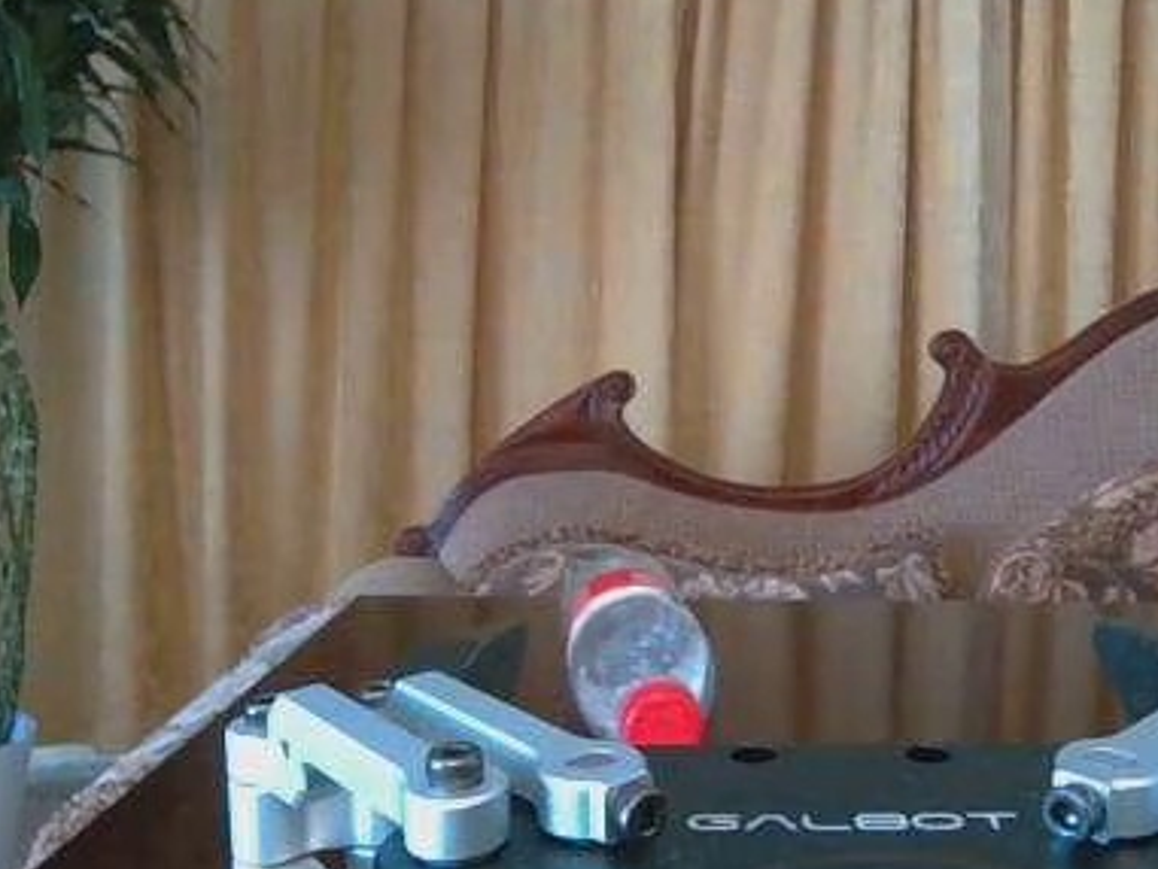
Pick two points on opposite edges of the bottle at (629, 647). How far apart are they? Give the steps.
True span: about 6.4 cm
Edges: (566, 647), (709, 647)
Apparent span = 709 - 566 = 143 px
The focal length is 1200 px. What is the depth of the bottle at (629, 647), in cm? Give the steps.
Distance from the camera = focal length * true span / apparent span = 1200 * 6.4 / 143 = 53.7 cm
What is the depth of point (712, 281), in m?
2.503
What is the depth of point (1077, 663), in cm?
65.7
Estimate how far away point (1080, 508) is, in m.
1.789
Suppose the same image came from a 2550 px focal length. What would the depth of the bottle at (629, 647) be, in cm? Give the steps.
Distance from the camera = focal length * true span / apparent span = 2550 * 6.4 / 143 = 114.1 cm
